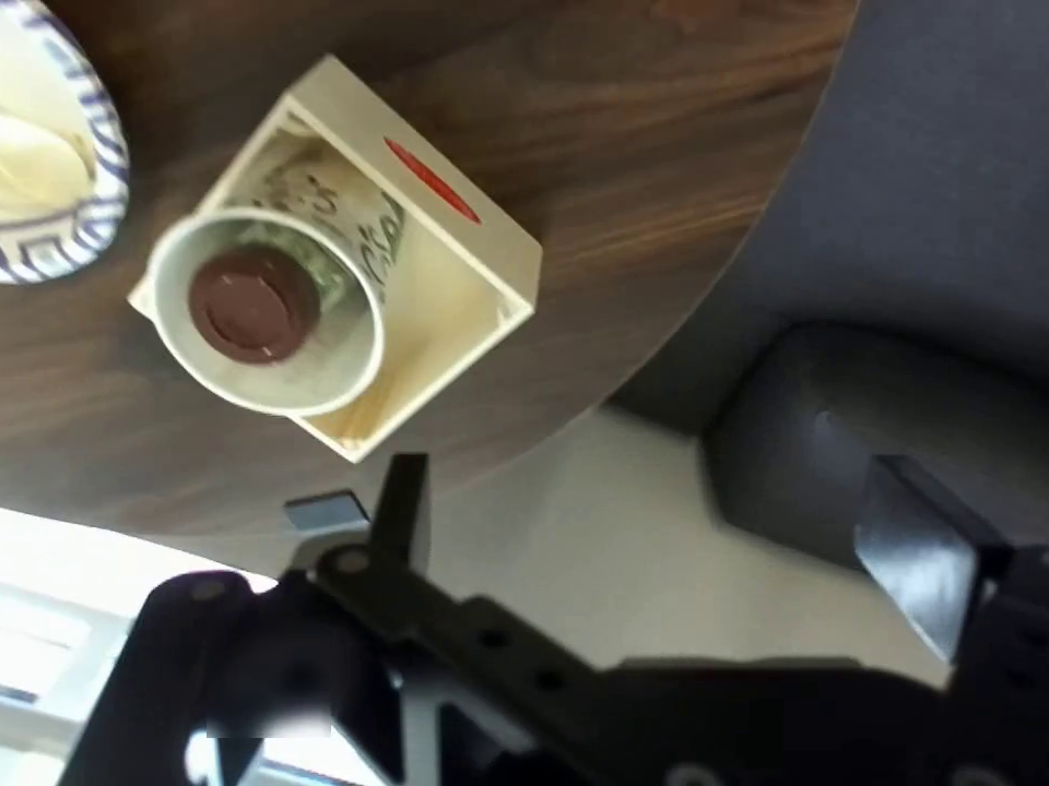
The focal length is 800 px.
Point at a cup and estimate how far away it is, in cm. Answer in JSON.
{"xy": [329, 367], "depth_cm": 32.4}
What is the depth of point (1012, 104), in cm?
92.2
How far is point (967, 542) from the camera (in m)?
0.125
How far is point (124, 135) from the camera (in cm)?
38.3
